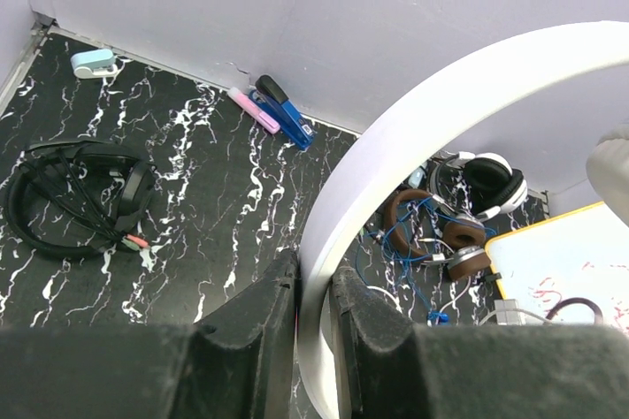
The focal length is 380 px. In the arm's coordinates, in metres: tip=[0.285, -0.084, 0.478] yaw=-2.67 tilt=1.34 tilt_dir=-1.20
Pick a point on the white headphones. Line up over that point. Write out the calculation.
White headphones: pixel (446, 106)
Going straight down, the gripper lands at: (312, 261)
Error right in the picture ≈ 0.004 m
Error up in the picture ≈ 0.016 m
Picture right, in the arm's axes = (cos(yaw), sin(yaw)) = (cos(-2.67), sin(-2.67)) = (-0.891, -0.454)
Picture up, in the arm's axes = (-sin(yaw), cos(yaw)) = (0.454, -0.891)
Move = error right · picture right + error up · picture up = 0.004 · (-0.891, -0.454) + 0.016 · (0.454, -0.891) = (0.004, -0.016) m
Target = tip + move = (0.285, -0.084) + (0.004, -0.016) = (0.289, -0.100) m
Distance to move = √(0.004² + (-0.016)²) = 0.016 m
Lined up before moving (within 0.02 m)? 0.016 < 0.02, so yes
